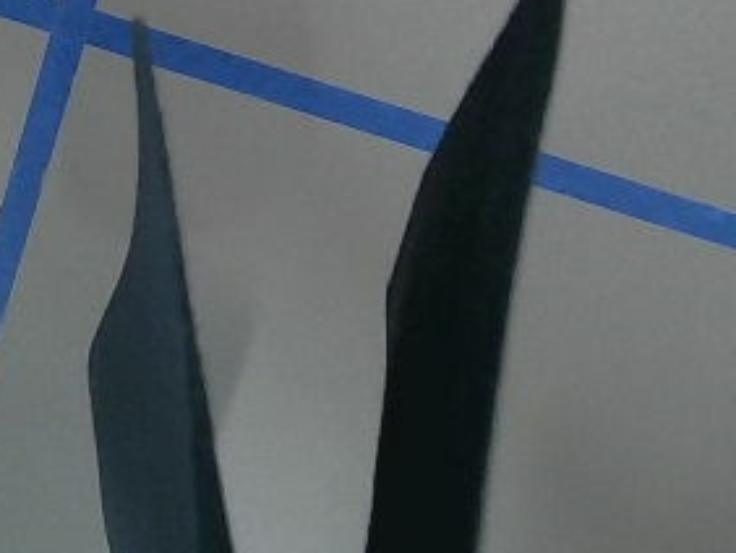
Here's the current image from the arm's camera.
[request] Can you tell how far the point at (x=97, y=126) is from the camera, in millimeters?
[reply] The camera is 332 millimeters from the point at (x=97, y=126).
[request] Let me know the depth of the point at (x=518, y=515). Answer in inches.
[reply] The point at (x=518, y=515) sits about 15.3 inches away.
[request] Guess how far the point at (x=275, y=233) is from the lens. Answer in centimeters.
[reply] It's 34.8 centimeters away.
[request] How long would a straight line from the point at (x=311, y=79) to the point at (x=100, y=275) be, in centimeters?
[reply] They're about 8.4 centimeters apart.
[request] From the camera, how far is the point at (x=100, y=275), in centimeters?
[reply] Roughly 34.7 centimeters from the viewpoint.
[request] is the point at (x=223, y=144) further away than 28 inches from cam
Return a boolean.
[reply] False
